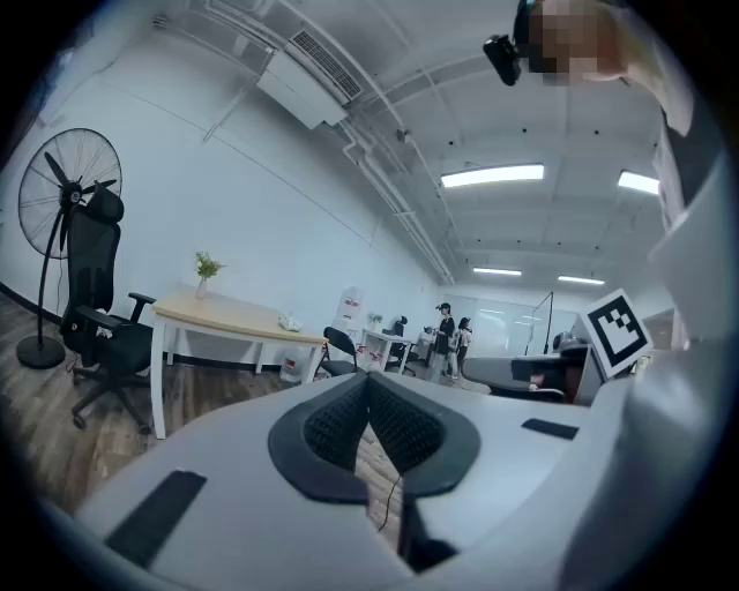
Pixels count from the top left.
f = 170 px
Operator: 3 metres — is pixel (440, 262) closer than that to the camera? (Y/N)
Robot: N
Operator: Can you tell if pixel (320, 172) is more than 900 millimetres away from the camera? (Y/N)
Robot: Y
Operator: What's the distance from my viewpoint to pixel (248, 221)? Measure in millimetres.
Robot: 1442 millimetres
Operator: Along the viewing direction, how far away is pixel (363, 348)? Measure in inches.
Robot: 99.4 inches
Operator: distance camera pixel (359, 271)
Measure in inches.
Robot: 106.4 inches
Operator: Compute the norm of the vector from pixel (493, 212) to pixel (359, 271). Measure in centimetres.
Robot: 295.2 centimetres
